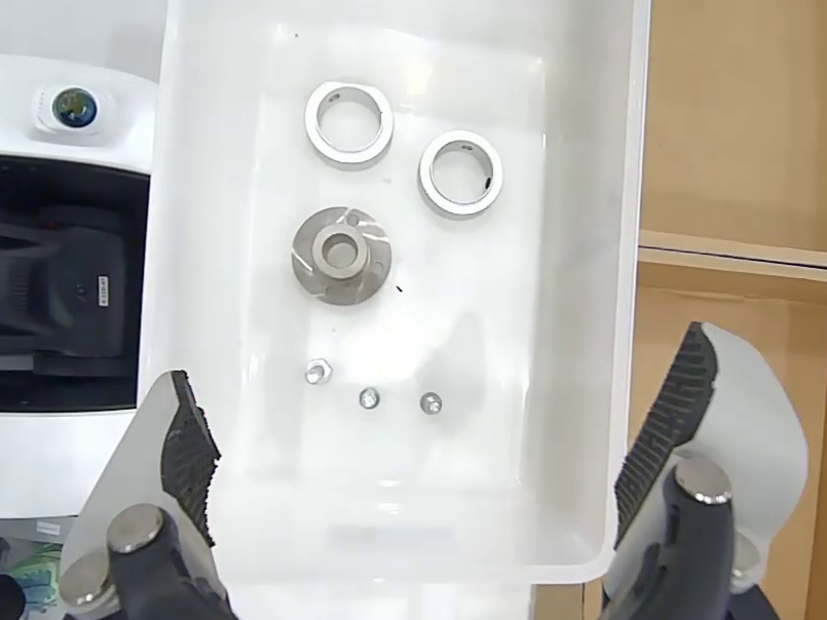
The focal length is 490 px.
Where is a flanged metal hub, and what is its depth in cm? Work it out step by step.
Location: (343, 254)
Endpoints: (341, 206), (341, 306)
Size in the image = 306 − 206 = 100 px
True size ≈ 5.6 cm
Distance = focal length × true size ÷ size in the image = 490 × 5.6 ÷ 100 = 27.4 cm
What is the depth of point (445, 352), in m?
0.299
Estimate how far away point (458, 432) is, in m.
0.301
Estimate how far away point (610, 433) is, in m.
0.224
